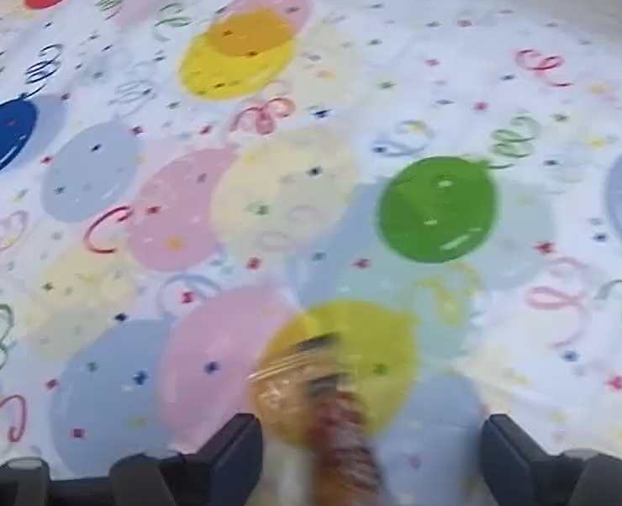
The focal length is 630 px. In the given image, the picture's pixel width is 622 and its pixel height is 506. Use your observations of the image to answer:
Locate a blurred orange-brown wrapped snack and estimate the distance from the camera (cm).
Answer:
(339, 431), 15.8 cm

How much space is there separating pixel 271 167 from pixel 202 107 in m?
0.041

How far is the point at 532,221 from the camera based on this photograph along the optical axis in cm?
19.2

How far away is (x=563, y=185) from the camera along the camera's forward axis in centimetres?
19.9

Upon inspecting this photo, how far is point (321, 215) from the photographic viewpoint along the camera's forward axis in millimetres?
199

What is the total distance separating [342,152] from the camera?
21.1cm

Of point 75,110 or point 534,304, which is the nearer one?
point 534,304

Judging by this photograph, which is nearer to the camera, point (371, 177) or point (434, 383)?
point (434, 383)

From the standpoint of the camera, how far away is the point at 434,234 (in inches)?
7.57

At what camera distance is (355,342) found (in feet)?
0.578

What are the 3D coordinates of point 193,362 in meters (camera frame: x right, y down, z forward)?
(-0.034, 0.031, 0.177)

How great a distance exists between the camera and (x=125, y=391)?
0.569 feet

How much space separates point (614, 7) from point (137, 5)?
218 millimetres

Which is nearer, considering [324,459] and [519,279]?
[324,459]

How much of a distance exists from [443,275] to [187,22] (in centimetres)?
15.7

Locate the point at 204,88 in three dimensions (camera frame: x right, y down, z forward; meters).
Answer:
(-0.041, -0.063, 0.233)

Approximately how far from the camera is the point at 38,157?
222 millimetres

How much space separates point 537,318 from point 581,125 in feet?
0.270
